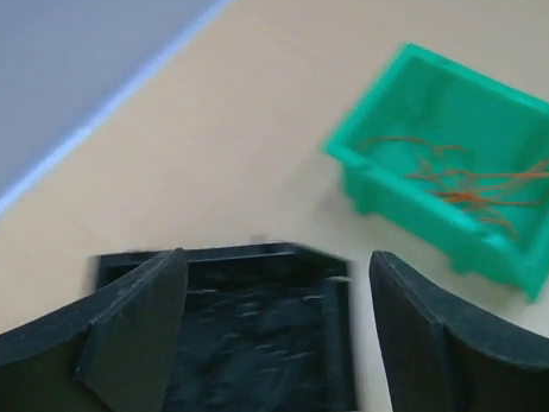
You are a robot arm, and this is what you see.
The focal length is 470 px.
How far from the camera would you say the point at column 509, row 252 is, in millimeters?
287 millimeters
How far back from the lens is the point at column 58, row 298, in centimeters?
40.3 centimeters
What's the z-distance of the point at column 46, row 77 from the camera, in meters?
0.415 meters
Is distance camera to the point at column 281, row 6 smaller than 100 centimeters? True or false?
true
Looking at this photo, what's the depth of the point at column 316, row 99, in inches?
17.7 inches
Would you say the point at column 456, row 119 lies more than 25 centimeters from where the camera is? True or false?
true
